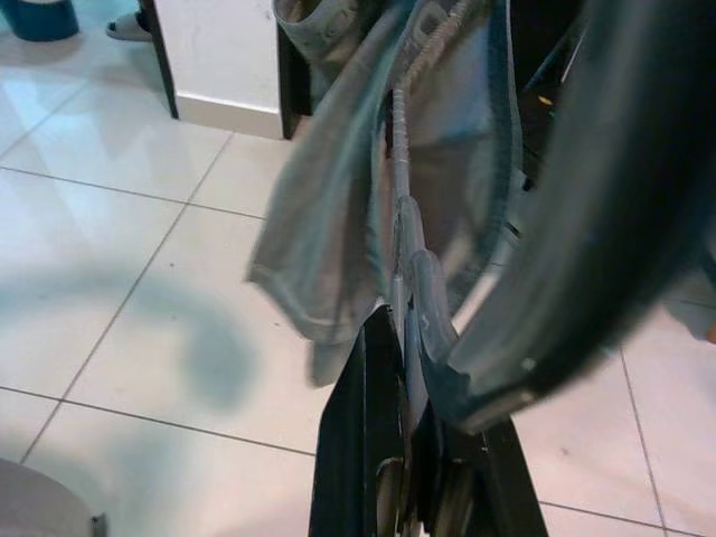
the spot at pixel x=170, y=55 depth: 45.1 in
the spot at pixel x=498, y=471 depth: 2.6 in
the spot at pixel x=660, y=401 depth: 33.9 in
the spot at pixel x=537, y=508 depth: 2.5 in
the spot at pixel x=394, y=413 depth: 2.7 in
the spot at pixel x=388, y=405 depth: 2.7 in
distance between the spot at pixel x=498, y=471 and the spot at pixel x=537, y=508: 0.3 in
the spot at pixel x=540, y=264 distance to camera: 2.5 in
